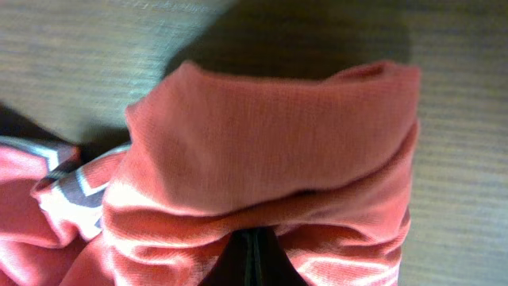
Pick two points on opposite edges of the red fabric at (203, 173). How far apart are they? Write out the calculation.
Real size ~ 15.2 cm
Opposite edges: (18, 173), (410, 173)
Size in pixels = 410 - 18 = 392 px
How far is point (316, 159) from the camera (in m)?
0.08
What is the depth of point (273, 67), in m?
0.09
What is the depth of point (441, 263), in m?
0.12
